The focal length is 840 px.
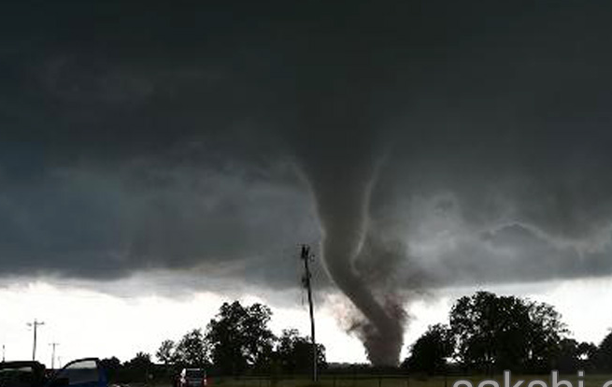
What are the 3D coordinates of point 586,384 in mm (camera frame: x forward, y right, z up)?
(52448, 17628, -12026)

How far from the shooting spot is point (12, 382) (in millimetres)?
18206

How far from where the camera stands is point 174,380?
215 ft

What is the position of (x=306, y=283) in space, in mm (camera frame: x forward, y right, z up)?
(71363, 4, -7691)

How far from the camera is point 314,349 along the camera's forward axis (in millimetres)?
69466

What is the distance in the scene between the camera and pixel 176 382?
64360mm

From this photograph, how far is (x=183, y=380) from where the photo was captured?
65.2 metres

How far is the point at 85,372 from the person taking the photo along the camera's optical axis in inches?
868

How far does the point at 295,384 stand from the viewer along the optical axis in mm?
76853

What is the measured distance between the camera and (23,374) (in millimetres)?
18438

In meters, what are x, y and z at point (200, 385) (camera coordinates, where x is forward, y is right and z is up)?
(64.83, -8.15, -14.84)

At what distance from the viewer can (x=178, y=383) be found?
6617 cm
